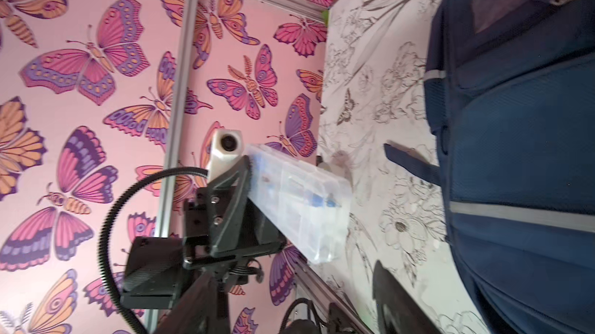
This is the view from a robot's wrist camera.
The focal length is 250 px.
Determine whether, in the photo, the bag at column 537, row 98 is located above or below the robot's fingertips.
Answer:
Above.
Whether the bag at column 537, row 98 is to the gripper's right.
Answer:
Yes.
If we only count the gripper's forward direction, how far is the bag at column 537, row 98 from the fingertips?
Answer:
Roughly 113 mm.
